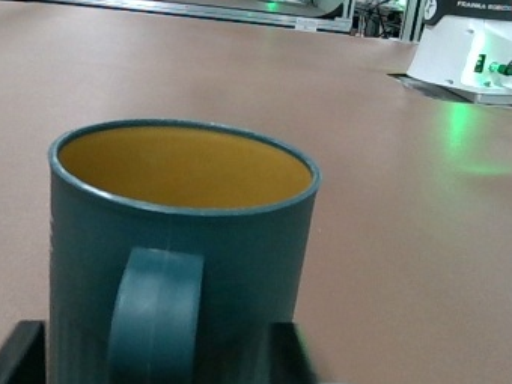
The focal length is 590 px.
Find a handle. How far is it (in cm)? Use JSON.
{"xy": [157, 295], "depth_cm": 12.5}
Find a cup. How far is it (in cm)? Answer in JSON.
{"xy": [181, 217], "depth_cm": 13.3}
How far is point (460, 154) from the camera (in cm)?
55.4
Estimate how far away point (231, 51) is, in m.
1.058
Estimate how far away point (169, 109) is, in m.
0.615
